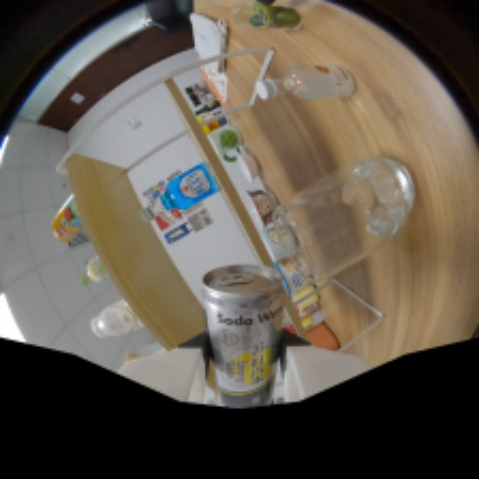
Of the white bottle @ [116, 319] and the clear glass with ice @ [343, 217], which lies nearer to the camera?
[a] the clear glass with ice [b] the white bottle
a
